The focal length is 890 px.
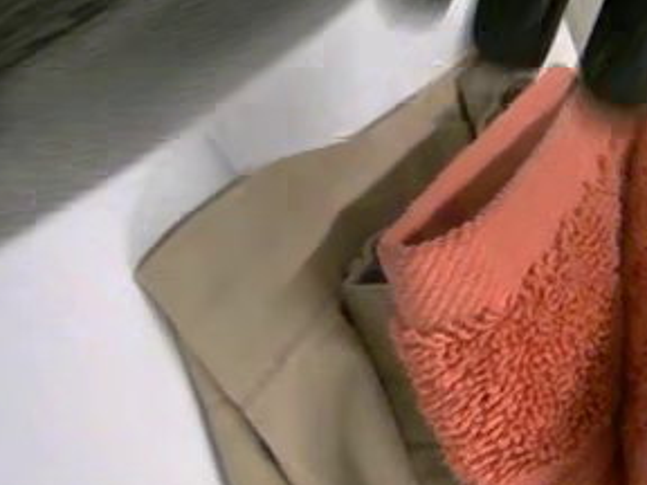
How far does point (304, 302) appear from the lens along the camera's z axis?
181 millimetres

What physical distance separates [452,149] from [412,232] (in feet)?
0.392

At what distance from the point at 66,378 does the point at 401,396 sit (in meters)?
0.065

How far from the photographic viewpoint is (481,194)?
0.607 ft

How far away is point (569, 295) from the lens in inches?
6.38

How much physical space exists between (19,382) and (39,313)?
0.042ft

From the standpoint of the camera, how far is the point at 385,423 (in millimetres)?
177

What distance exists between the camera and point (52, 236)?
163 millimetres

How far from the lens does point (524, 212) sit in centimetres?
16.4

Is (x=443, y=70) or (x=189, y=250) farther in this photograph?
(x=443, y=70)

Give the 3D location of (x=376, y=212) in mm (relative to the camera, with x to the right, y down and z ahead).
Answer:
(13, -8, 224)

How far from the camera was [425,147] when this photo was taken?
26.2cm

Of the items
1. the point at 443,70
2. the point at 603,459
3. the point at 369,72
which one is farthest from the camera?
the point at 443,70

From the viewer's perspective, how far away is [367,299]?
0.592ft

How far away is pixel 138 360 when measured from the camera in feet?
0.575

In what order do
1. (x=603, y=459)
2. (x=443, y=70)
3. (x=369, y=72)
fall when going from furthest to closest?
(x=443, y=70)
(x=369, y=72)
(x=603, y=459)

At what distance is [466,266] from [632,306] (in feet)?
0.130

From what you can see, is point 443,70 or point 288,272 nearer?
point 288,272

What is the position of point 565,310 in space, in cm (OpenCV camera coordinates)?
(4.3, 1.2, 16.0)

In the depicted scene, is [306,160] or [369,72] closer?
[306,160]

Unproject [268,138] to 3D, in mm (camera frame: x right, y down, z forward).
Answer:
(-14, -27, 229)

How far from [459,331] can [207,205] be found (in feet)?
0.245
